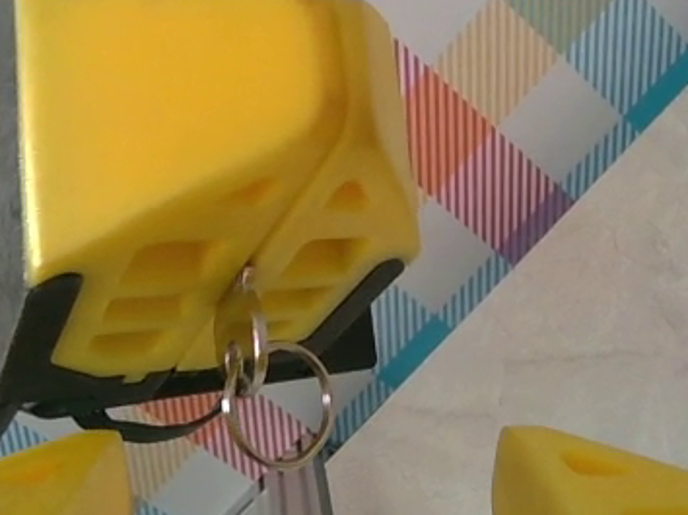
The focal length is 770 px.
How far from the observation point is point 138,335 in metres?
0.100

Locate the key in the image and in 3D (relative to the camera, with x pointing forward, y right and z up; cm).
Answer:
(249,300), at (9.3, -1.1, -0.5)

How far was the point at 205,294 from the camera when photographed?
0.094 m

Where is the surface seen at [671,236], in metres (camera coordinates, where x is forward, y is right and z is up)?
(0.556, 0.231, 0.016)

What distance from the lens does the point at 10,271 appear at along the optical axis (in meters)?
0.086

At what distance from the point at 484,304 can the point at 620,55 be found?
265mm

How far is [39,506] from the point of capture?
0.073m

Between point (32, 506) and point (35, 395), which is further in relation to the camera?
point (35, 395)

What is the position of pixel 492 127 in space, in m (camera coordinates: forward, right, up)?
(0.717, 0.139, 0.123)

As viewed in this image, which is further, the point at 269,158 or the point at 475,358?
the point at 475,358

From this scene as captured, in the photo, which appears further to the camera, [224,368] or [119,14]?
[224,368]

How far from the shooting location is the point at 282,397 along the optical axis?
2.606 feet

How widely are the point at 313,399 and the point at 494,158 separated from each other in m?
0.303

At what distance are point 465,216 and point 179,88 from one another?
27.07 inches

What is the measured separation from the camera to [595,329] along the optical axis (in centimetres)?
56.1

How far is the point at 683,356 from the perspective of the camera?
484 millimetres

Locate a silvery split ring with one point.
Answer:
[276,399]

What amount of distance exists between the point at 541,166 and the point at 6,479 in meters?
0.707

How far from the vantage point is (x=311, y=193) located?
0.078 meters
